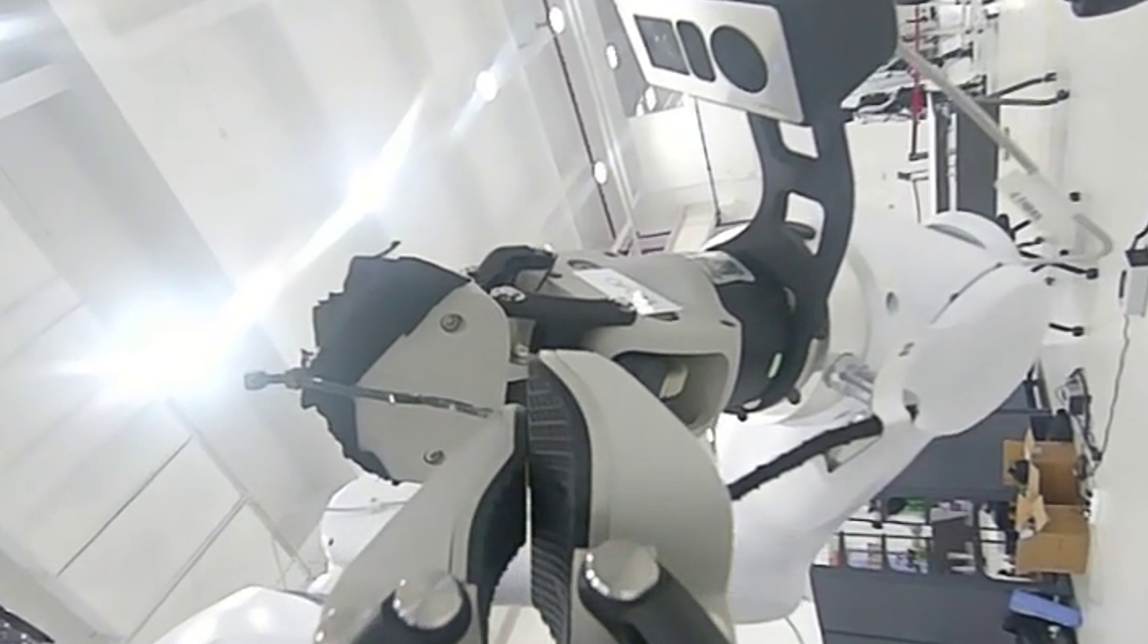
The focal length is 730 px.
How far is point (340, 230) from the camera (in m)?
5.741
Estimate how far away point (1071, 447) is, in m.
3.909
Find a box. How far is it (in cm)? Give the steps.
Position in the image: (1051, 523)
Endpoints: (1040, 441), (1054, 571)
Size in the image = sqrt((1054 - 1040)**2 + (571 - 441)**2) = 131 px
True size ~ 74.1 cm
Distance from the camera = focal length * true size / size in the image = 730 * 74.1 / 131 = 412.9 cm
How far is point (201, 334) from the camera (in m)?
5.141
